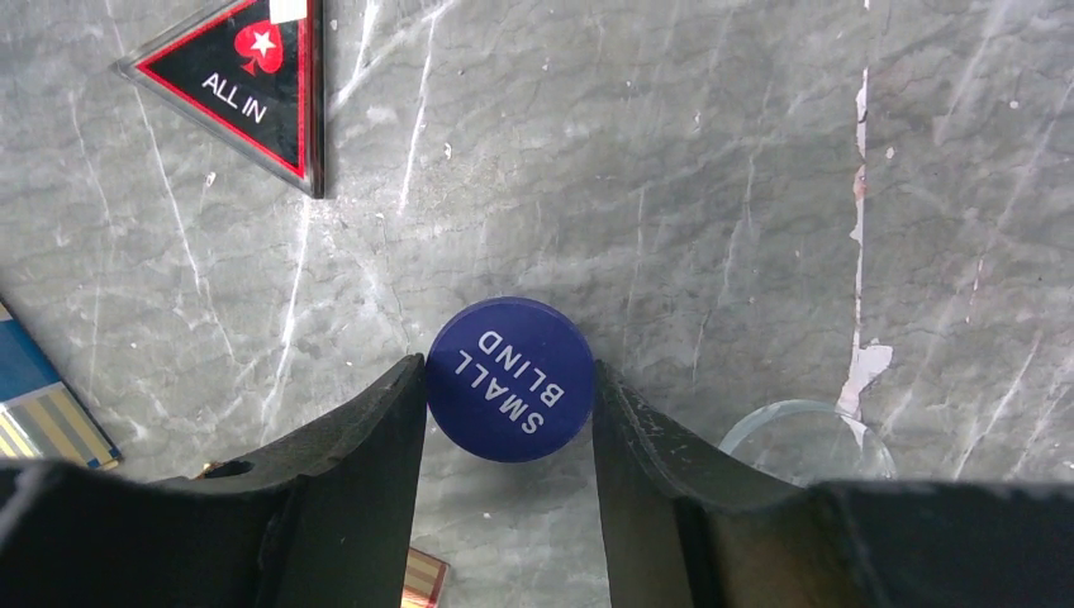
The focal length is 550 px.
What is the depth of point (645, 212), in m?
0.169
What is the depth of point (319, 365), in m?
0.183
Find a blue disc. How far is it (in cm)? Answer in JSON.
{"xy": [508, 367], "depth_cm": 14.7}
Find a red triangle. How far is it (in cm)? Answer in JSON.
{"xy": [233, 66], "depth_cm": 16.0}
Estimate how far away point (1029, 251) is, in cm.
16.6
